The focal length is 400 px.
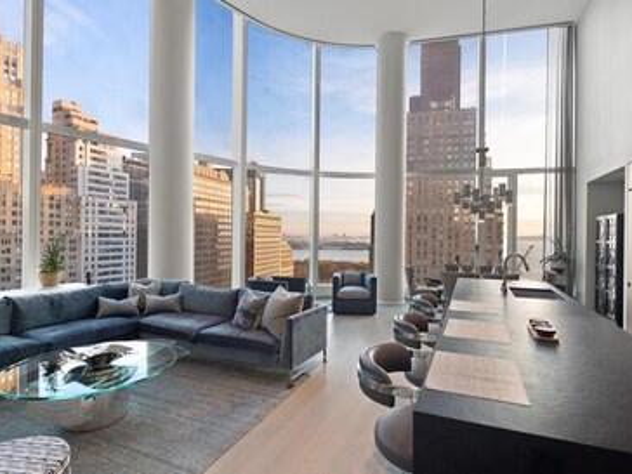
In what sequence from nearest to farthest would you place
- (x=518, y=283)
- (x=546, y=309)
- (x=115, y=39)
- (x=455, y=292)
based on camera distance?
(x=546, y=309), (x=455, y=292), (x=518, y=283), (x=115, y=39)

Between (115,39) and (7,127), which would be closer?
(7,127)

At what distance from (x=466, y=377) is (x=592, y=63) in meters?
6.44

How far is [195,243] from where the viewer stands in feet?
21.3

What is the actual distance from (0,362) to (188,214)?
2871mm

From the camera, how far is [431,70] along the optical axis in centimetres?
763

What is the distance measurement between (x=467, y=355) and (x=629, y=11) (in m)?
5.13

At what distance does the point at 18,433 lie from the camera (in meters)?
2.75

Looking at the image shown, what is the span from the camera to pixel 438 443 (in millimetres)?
984

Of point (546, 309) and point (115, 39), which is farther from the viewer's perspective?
point (115, 39)

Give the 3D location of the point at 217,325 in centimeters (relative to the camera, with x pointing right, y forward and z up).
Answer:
(-100, 419, -92)

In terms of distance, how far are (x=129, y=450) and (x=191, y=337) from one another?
1574mm

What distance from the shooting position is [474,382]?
1.25 meters

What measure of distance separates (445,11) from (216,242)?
5.37 m

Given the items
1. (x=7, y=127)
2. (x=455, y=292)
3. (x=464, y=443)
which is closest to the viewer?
(x=464, y=443)

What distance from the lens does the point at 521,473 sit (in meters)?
0.92

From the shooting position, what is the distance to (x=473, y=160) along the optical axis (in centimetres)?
748

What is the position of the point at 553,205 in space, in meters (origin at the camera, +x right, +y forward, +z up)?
(4.21, 6.87, 0.55)

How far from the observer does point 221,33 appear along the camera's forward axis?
6.79 metres

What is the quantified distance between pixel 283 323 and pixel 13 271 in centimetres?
342

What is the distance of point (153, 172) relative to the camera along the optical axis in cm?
559

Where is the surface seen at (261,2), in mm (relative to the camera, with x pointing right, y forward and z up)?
(-849, 6385, 3731)

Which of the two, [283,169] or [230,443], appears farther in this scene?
[283,169]
